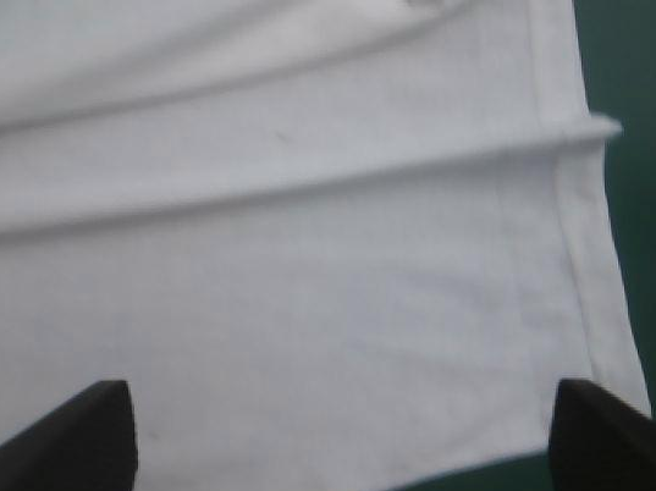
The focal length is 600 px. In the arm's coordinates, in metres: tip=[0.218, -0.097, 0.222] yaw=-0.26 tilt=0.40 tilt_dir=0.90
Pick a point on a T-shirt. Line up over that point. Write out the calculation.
T-shirt: pixel (323, 305)
Where the gripper would land: (290, 335)
Gap right in the image ~ 0.015 m
Gap up in the image ~ 0.012 m
Image right, in the arm's axes = (cos(yaw), sin(yaw)) = (cos(-0.26), sin(-0.26)) = (0.966, -0.257)
Image up, in the arm's axes = (-sin(yaw), cos(yaw)) = (0.257, 0.966)
Move = gap right * image right + gap up * image up = 0.015 * (0.966, -0.257) + 0.012 * (0.257, 0.966) = (0.018, 0.008) m
New position = tip + move = (0.218, -0.097) + (0.018, 0.008) = (0.236, -0.089) m
Distance to move = sqrt(0.018**2 + 0.008**2) = 0.01970 m
Already lined up (within 0.02 m)? 0.01970 < 0.02, so yes
